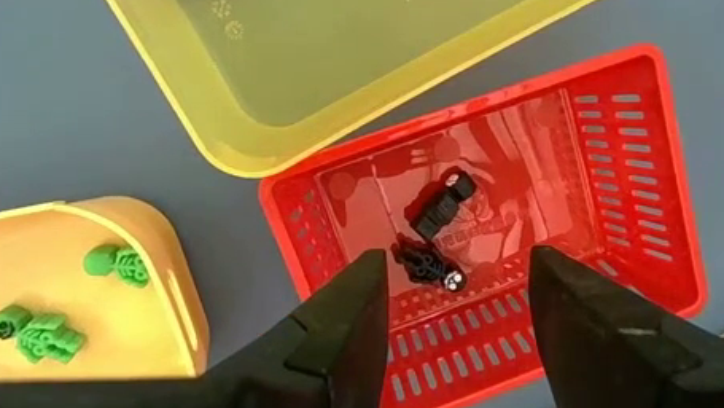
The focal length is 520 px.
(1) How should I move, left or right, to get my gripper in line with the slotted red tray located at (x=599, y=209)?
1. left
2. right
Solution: 2. right
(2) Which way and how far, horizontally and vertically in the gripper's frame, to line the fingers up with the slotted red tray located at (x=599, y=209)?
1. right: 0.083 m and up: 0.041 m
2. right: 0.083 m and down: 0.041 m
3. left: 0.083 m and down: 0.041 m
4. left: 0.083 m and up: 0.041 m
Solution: 2. right: 0.083 m and down: 0.041 m
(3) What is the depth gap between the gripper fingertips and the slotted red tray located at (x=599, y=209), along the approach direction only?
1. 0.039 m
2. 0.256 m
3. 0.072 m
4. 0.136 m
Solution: 4. 0.136 m
